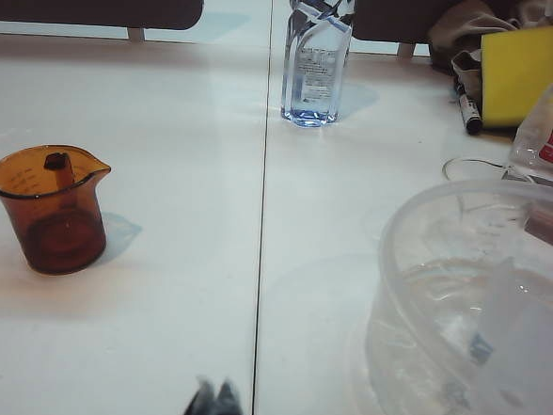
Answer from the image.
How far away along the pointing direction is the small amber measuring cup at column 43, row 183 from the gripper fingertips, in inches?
7.0 in.

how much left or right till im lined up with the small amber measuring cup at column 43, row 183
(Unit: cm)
12.9 cm to the left.

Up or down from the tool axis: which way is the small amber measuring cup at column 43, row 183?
Down.

